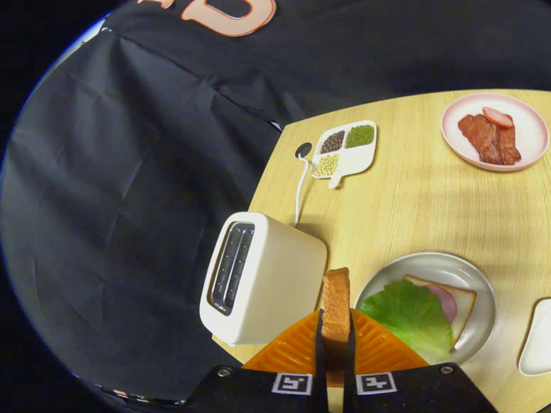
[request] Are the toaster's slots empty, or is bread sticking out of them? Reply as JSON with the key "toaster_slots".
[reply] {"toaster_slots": "empty"}
[request] the depth at the spot at column 298, row 250, in mm? No need to be exact. Spell it out.
[reply] Three hundred twenty-seven millimetres.
[request] Relative to the camera, is the white toaster located at column 261, row 276 nearer than the spot at column 213, row 221?
[reply] Yep.
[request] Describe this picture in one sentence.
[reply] A gripper reaches over a wooden table holding a white toaster, a plate with bread, ham and lettuce, a pink plate of meat, and a small divided dish, with dark fabric behind.
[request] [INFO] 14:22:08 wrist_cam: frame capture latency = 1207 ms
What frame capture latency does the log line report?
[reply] The log line reports a frame capture latency of 1207 ms.
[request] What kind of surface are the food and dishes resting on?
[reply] A light wood-grain tabletop.
